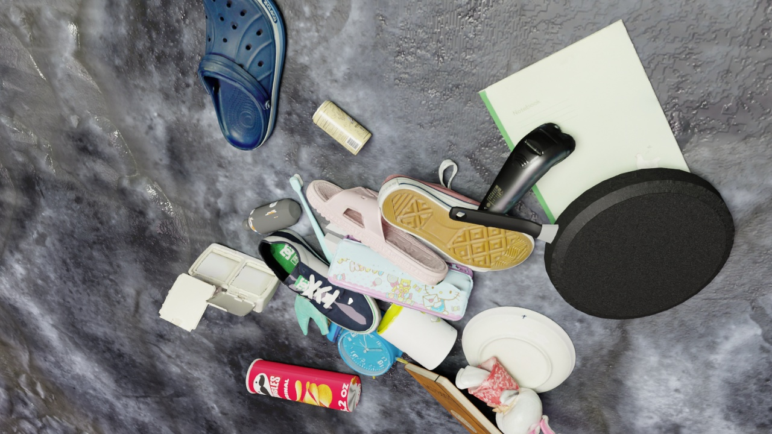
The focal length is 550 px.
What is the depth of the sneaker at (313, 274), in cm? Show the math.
Edge pixels: (265, 237), (374, 330)
Physical size across the line of sight ≈ 23.3 cm
Size in the image = sqrt((374 - 265)^2 + (330 - 237)^2) = 143 px
Distance = focal length * physical size / size in the image = 550 * 23.3 / 143 = 89.6 cm
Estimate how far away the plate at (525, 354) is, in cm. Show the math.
Edge pixels: (465, 325), (573, 369)
Physical size across the line of sight ≈ 18.8 cm
Size in the image = sqrt((573 - 465)^2 + (369 - 325)^2) = 117 px
Distance = focal length * physical size / size in the image = 550 * 18.8 / 117 = 88.4 cm
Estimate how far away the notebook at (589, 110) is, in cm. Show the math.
Edge pixels: (614, 22), (689, 171)
Physical size across the line of sight ≈ 20.9 cm
Size in the image = sqrt((689 - 614)^2 + (171 - 22)^2) = 167 px
Distance = focal length * physical size / size in the image = 550 * 20.9 / 167 = 68.8 cm
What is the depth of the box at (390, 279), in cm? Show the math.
Edge pixels: (333, 257), (468, 296)
Physical size across the line of sight ≈ 21.6 cm
Size in the image = sqrt((468 - 333)^2 + (296 - 257)^2) = 141 px
Distance = focal length * physical size / size in the image = 550 * 21.6 / 141 = 84.3 cm
